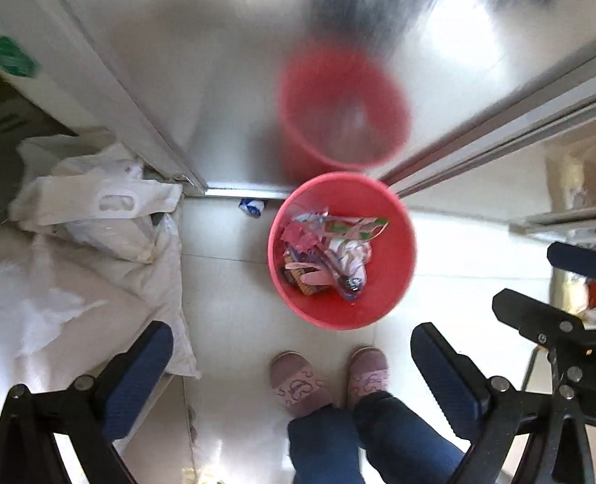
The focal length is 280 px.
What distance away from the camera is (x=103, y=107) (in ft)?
0.540

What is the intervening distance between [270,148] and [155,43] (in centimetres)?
19.3

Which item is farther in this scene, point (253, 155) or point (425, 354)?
point (253, 155)

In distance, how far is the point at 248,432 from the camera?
52.2cm

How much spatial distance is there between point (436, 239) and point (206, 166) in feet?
1.717

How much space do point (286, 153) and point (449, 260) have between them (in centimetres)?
50.2

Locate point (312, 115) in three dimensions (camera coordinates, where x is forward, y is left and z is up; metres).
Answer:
(0.223, -0.013, 0.108)

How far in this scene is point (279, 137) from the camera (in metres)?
0.272

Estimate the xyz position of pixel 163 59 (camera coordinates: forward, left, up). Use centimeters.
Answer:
(13.1, 8.2, 11.2)

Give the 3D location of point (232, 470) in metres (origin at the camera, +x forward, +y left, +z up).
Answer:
(0.519, 0.159, -0.578)

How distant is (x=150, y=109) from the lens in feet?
0.630

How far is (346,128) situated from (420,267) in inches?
17.85

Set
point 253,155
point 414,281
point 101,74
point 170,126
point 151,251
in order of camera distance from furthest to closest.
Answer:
1. point 414,281
2. point 151,251
3. point 253,155
4. point 170,126
5. point 101,74

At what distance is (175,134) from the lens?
0.817 ft

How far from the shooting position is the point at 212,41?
122 millimetres

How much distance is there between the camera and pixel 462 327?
0.612 metres

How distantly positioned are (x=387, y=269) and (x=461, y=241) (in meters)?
0.329

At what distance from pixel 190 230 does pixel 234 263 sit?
0.108 m

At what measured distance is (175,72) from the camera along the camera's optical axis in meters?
0.149

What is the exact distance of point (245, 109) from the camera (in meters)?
0.213

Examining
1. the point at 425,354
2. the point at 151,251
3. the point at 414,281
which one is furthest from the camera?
the point at 414,281

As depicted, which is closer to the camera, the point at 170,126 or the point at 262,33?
the point at 262,33

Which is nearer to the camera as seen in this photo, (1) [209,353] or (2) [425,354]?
(2) [425,354]
